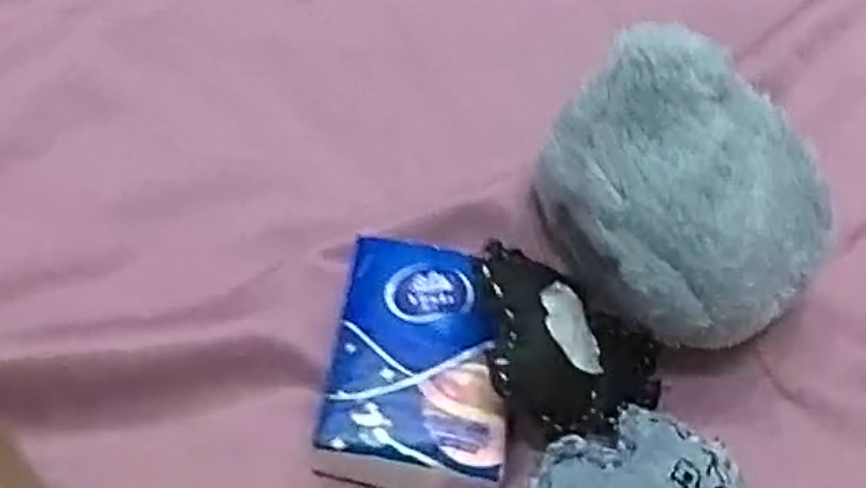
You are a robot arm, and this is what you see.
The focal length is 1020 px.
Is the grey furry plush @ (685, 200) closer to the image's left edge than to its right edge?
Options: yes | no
no
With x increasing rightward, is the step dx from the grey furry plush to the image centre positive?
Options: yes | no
no
